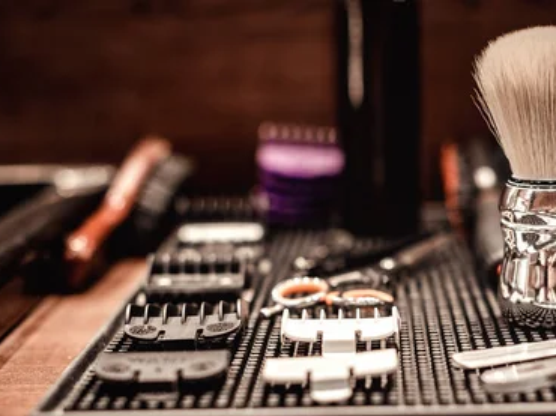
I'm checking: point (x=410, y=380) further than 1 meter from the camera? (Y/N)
N
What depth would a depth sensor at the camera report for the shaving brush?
about 0.592 meters
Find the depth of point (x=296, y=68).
about 0.866 meters
